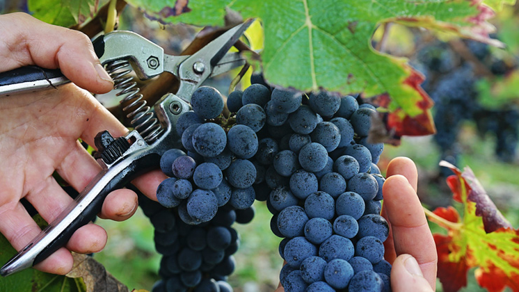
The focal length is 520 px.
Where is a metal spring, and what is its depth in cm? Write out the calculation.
Pixel: (133, 101)
Edge pixels: (112, 61), (154, 140)
Apparent span = √((154 − 112)² + (140 − 61)²) = 89 px
True span ≈ 5.1 cm
Depth = focal length × true span / apparent span = 520 × 5.1 / 89 = 29.8 cm
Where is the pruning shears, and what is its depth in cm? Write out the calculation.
Pixel: (108, 147)
Edge pixels: (1, 268), (248, 26)
Apparent span = √((248 − 1)² + (268 − 26)²) = 346 px
True span ≈ 19.2 cm
Depth = focal length × true span / apparent span = 520 × 19.2 / 346 = 28.9 cm
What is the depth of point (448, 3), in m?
0.219
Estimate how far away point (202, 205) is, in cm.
25.5
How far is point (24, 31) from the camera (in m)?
0.280
